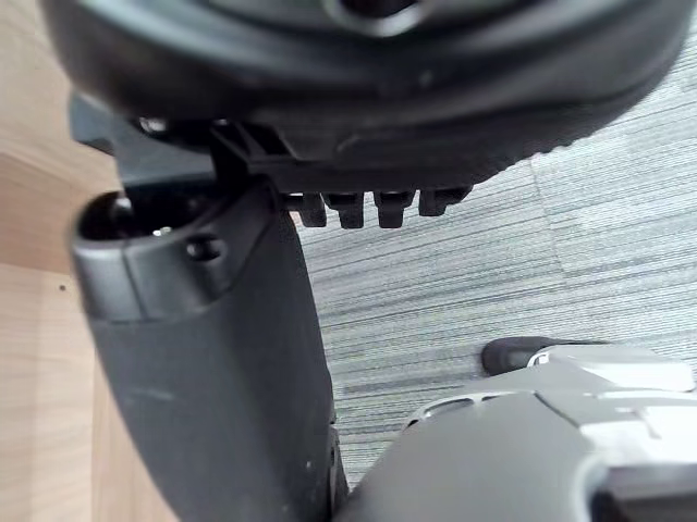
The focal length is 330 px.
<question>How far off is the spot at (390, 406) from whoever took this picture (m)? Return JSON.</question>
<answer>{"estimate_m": 0.556}</answer>
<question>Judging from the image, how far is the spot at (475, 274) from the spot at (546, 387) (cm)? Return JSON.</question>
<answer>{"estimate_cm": 48.4}</answer>
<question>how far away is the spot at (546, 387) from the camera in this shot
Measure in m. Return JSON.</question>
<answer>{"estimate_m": 0.094}</answer>
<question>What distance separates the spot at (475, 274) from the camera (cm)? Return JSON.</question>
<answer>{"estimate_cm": 55.4}</answer>
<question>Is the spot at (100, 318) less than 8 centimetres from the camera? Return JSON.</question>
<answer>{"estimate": true}</answer>
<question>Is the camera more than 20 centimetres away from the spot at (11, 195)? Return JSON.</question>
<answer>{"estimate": true}</answer>
